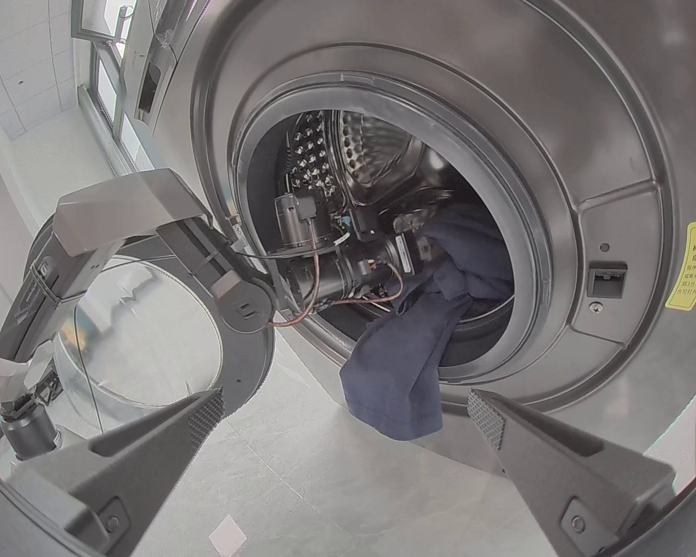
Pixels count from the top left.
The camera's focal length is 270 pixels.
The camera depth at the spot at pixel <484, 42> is 7.9 cm.
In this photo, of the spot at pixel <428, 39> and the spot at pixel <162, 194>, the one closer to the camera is the spot at pixel <428, 39>.
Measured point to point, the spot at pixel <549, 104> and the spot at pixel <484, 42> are 3.8 cm apart.
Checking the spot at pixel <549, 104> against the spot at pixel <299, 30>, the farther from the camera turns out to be the spot at pixel <299, 30>.
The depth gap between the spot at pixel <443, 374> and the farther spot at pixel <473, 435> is 4.8 cm.
